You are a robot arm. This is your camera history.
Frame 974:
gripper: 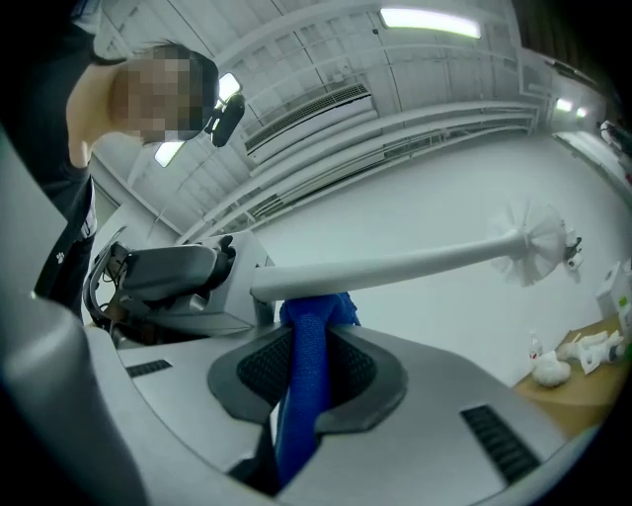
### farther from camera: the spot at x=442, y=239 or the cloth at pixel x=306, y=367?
The spot at x=442, y=239

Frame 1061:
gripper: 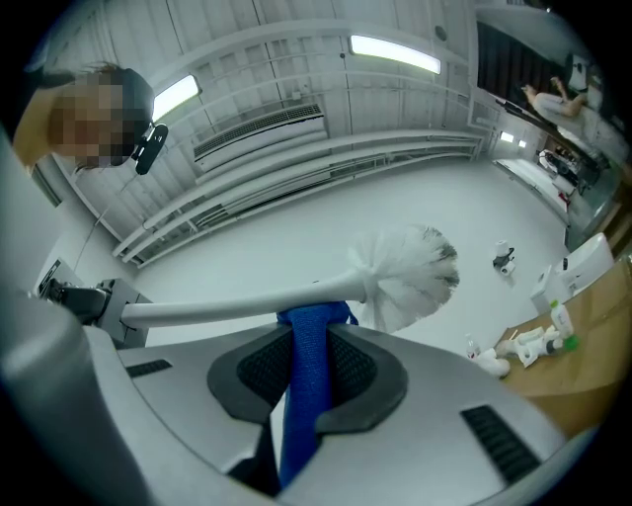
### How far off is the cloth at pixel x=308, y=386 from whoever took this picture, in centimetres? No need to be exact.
7 cm

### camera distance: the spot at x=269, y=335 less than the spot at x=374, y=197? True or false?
True

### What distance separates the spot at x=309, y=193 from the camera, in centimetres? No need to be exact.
153 cm

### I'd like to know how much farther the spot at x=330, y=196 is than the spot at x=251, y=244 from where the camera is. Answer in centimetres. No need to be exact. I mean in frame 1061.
24 cm

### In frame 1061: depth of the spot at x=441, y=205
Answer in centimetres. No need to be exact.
118 cm

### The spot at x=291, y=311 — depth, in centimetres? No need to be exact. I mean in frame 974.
10 cm

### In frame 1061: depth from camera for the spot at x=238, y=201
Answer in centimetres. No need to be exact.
148 cm

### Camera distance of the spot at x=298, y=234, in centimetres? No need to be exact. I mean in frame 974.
143 cm

